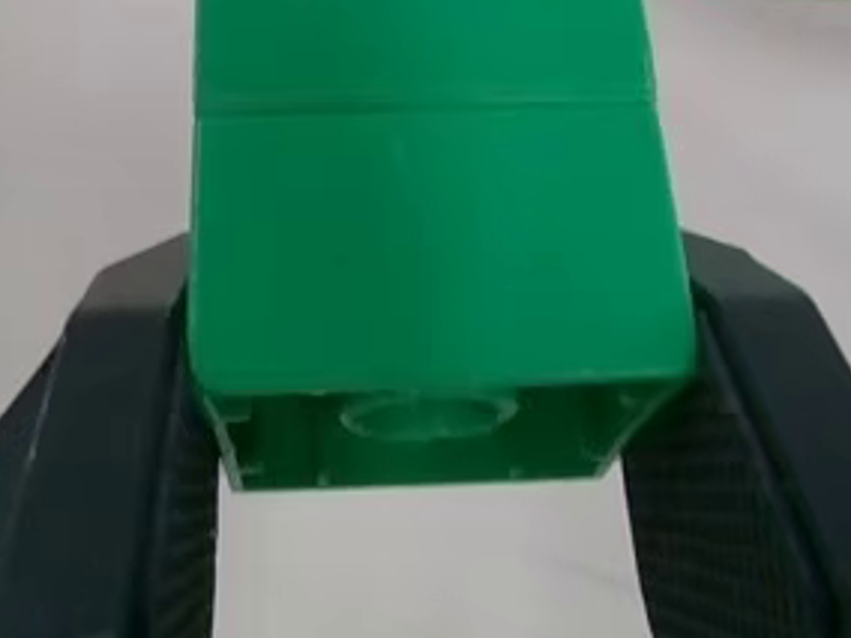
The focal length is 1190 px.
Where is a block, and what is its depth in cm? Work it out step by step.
Pixel: (429, 178)
Edge pixels: (192, 185), (668, 173)
Apparent span = √((668 - 192)² + (185 - 173)²) = 476 px
Physical span ≈ 3.1 cm
Depth = focal length × physical span / apparent span = 1190 × 3.1 / 476 = 7.8 cm
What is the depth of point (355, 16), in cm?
8.3
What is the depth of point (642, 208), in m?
0.077
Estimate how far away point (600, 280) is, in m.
0.074
